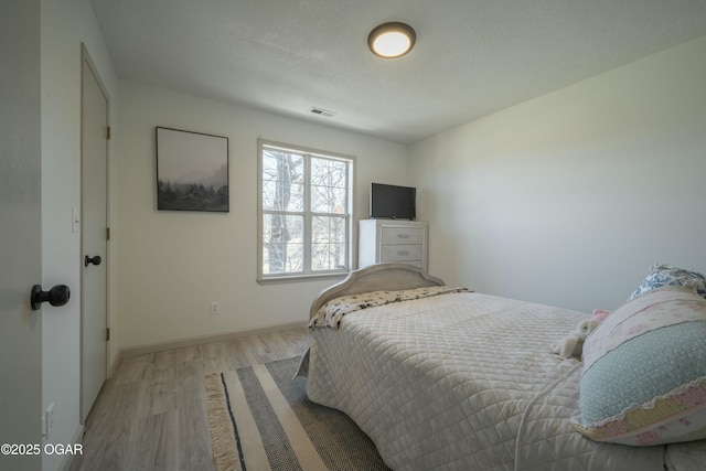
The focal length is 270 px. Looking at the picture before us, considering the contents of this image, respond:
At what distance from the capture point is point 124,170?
96.7 inches

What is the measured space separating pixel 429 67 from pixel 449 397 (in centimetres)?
235

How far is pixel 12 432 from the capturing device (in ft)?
2.10

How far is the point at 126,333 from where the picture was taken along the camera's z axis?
2.47 meters

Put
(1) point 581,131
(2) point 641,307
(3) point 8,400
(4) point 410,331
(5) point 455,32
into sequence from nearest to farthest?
(3) point 8,400 < (2) point 641,307 < (4) point 410,331 < (5) point 455,32 < (1) point 581,131

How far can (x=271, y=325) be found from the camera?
315cm

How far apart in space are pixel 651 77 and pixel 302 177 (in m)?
3.22

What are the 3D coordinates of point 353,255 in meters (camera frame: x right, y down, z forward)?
(0.01, 0.27, 3.79)

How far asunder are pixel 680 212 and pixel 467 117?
203 centimetres

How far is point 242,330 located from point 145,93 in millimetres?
2493

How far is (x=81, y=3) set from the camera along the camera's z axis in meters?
1.53

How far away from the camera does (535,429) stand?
30.0 inches

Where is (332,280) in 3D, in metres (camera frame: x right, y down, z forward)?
(-0.27, 0.59, 3.61)

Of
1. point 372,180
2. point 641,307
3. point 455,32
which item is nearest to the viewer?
point 641,307

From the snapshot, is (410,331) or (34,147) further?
(410,331)

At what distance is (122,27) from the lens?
1.85m

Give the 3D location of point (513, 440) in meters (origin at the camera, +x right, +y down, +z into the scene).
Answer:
(0.47, 0.60, 0.80)

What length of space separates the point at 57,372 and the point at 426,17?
271 cm

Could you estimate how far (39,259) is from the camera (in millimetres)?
804

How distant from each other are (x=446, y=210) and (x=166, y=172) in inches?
126

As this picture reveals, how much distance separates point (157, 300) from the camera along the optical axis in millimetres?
2604

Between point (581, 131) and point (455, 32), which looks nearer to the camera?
point (455, 32)

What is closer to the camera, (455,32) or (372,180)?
(455,32)
